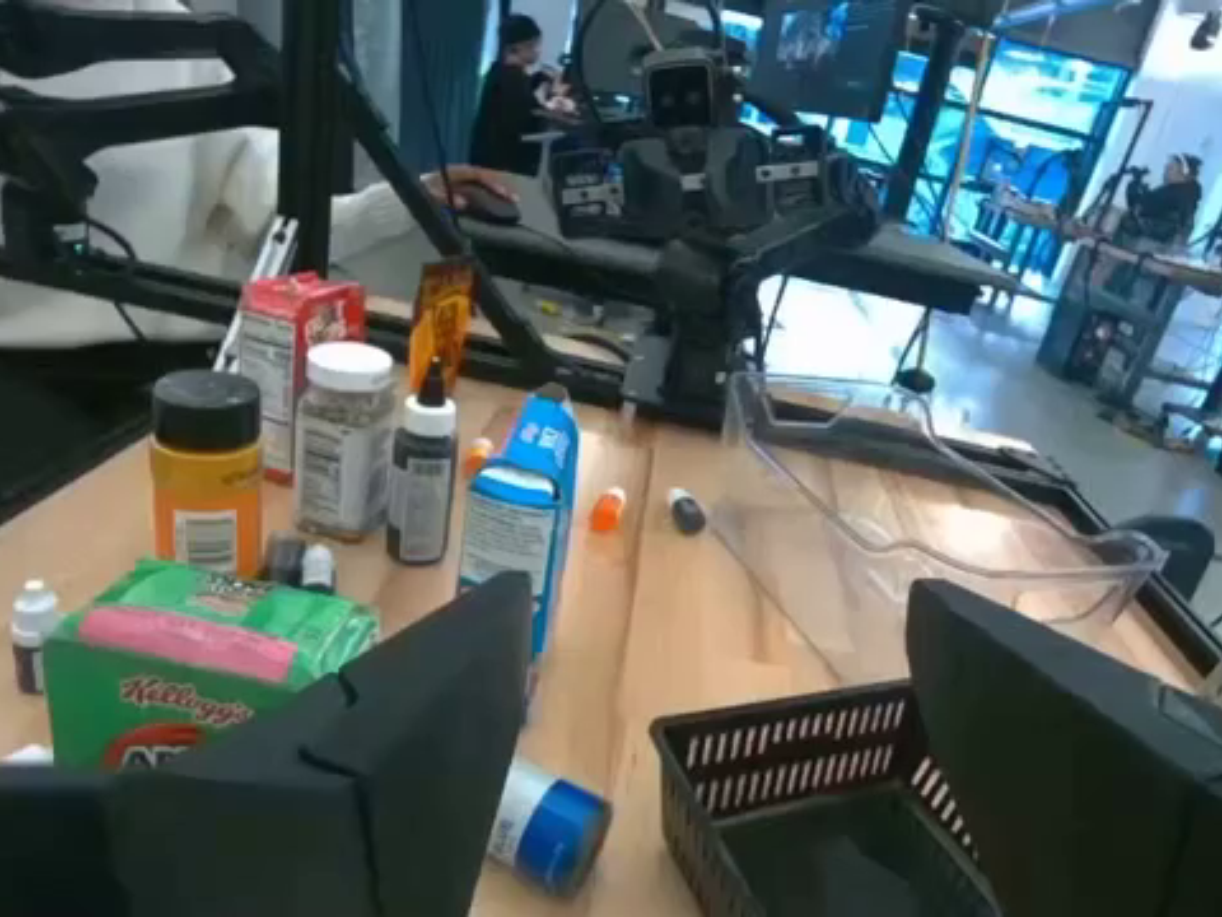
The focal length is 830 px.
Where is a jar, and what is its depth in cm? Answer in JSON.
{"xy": [344, 408], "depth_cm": 43.0}
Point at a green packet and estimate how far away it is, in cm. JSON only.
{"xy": [192, 648], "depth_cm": 21.1}
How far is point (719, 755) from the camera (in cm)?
33.6
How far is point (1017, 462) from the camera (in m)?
0.814
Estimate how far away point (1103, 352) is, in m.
4.352
